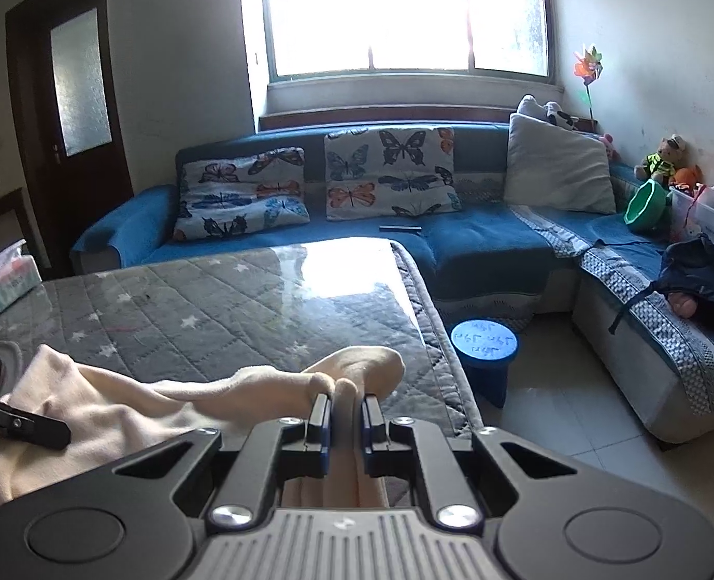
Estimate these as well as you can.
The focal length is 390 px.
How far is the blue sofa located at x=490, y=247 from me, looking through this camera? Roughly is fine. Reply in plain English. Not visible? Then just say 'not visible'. The picture puts the blue sofa located at x=490, y=247 at a depth of 1.28 meters.
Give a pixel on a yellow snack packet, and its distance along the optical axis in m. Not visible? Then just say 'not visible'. not visible
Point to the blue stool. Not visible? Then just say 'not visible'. x=485, y=351
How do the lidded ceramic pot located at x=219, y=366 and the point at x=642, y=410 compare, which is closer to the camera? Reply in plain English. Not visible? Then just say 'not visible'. not visible
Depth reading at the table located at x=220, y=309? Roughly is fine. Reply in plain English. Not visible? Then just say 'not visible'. The camera is separated from the table located at x=220, y=309 by 0.40 meters.
